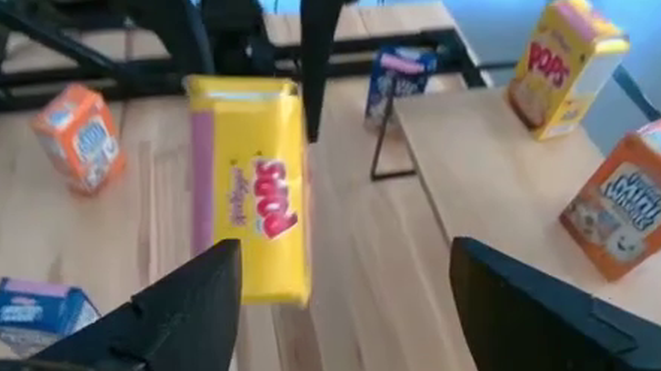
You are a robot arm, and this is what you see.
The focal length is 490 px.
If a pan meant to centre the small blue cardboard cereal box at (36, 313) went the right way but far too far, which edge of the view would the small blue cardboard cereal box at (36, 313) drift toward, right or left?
right
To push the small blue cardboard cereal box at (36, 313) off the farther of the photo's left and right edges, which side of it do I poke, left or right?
left
